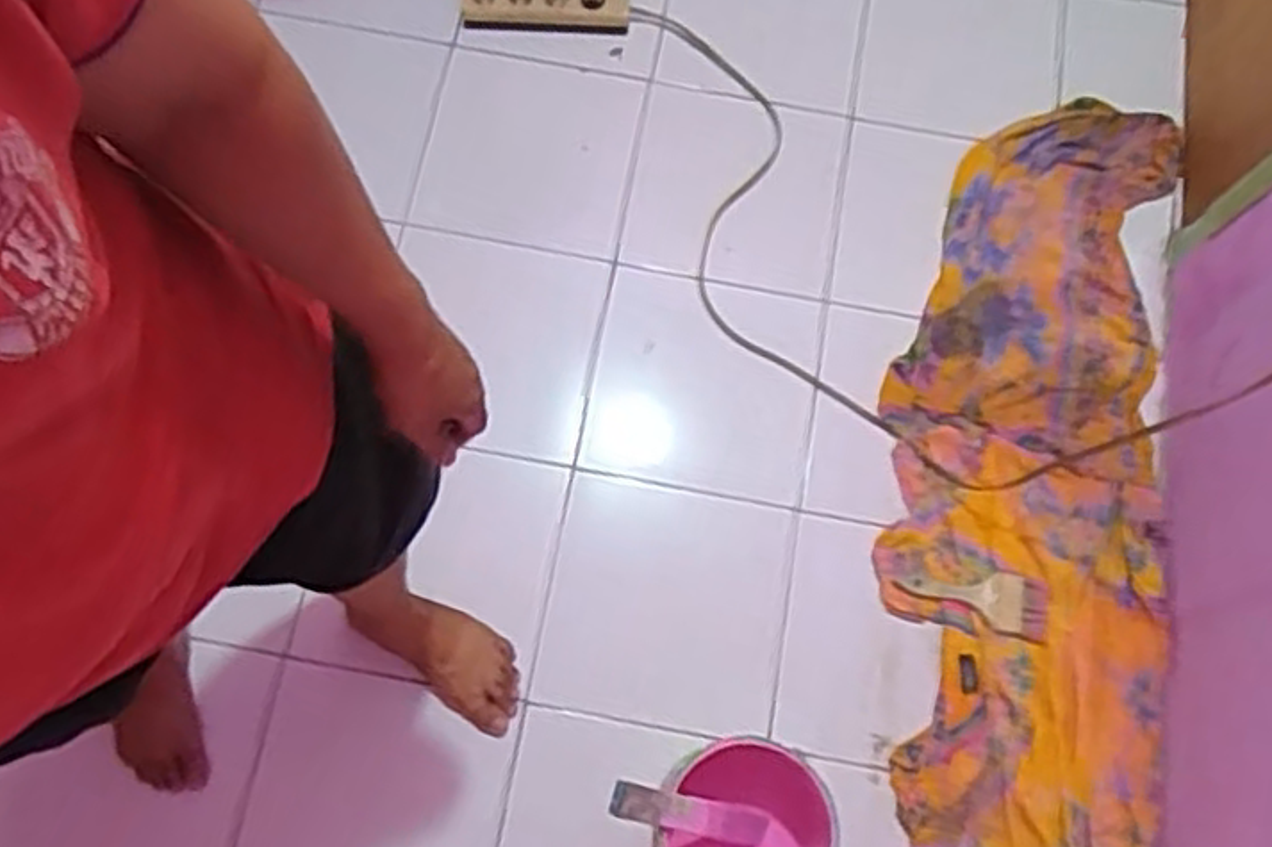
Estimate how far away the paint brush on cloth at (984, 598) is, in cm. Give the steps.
Opposite edges: (895, 585), (1045, 611)
Physical size ~ 18.9 cm
Apparent size = sqrt((1045 - 895)**2 + (611 - 585)**2) = 152 px
Focal length ~ 1090 px
Depth = focal length * physical size / apparent size = 1090 * 18.9 / 152 = 135.5 cm
